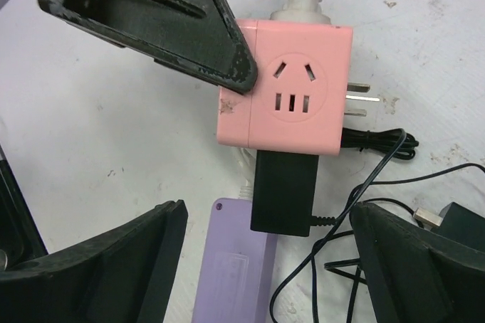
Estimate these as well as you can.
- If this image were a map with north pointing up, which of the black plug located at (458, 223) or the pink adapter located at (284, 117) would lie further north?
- The pink adapter.
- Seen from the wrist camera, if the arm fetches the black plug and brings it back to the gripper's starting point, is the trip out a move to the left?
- No.
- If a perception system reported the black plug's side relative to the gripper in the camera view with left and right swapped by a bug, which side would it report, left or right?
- Left.
